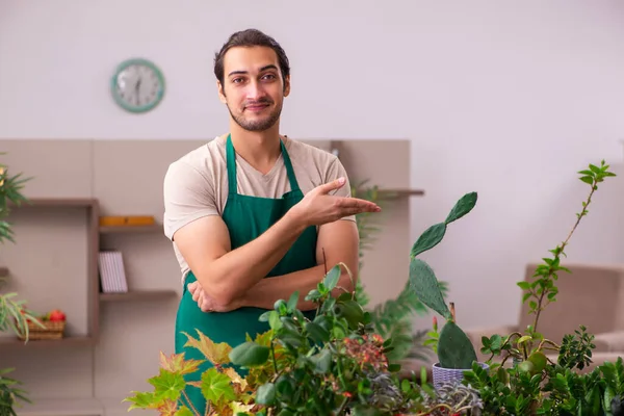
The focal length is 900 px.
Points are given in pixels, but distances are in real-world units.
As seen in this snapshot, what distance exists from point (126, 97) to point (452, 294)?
8.35ft

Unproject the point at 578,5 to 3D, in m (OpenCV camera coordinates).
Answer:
(1.89, -1.43, 6.39)

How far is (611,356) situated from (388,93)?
97.4 inches

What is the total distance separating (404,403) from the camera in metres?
0.98

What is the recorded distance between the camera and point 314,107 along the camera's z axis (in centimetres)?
595

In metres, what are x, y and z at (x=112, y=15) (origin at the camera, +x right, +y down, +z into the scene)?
(-1.24, -1.20, 5.63)

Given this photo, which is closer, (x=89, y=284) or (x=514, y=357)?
(x=514, y=357)

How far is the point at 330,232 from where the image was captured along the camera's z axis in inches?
76.3

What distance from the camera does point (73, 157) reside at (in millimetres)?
5223

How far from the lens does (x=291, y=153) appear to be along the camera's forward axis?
197 cm

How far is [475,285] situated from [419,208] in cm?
72

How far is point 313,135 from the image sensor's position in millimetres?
5902

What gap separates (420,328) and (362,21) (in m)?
2.10

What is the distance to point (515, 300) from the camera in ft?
21.0

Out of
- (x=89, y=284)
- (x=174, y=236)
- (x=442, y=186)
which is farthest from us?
(x=442, y=186)

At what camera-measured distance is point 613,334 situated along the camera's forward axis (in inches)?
187

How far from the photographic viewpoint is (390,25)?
19.9 feet

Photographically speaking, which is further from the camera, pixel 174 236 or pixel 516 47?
pixel 516 47

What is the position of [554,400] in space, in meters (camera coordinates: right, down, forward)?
(0.32, 0.25, 1.17)

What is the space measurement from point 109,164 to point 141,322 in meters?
0.95

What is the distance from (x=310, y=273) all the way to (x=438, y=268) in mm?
4353

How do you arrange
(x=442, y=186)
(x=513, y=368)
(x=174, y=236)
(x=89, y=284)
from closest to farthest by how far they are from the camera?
(x=513, y=368), (x=174, y=236), (x=89, y=284), (x=442, y=186)

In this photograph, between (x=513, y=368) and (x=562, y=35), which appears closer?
(x=513, y=368)
